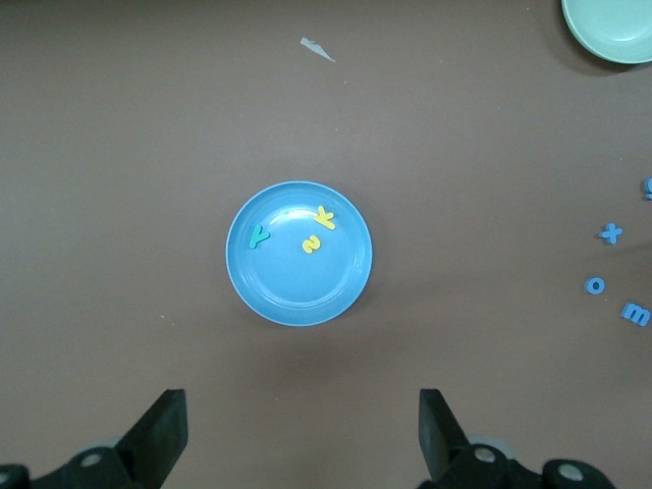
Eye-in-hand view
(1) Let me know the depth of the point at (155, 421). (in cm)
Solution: Depth: 12.4 centimetres.
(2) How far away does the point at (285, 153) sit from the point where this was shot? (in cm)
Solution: Looks like 54.8 centimetres.
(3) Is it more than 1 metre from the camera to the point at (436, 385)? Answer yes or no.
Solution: no
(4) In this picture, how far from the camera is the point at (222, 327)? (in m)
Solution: I'd say 0.566 metres.
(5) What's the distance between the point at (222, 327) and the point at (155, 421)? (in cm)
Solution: Looks like 45.6 centimetres.
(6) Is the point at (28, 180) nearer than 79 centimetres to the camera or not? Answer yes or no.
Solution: yes
